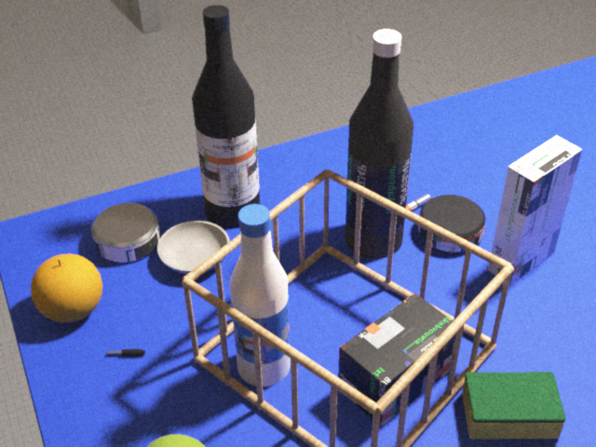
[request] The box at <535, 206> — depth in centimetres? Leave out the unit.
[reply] 97.2
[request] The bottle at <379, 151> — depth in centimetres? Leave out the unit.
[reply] 96.9
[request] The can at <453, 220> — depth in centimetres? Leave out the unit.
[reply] 108.8
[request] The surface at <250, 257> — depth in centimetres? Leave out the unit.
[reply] 82.6
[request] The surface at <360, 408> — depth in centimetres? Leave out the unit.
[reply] 91.6
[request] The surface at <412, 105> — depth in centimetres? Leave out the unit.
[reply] 276.7
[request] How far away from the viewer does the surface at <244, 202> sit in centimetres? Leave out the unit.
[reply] 110.8
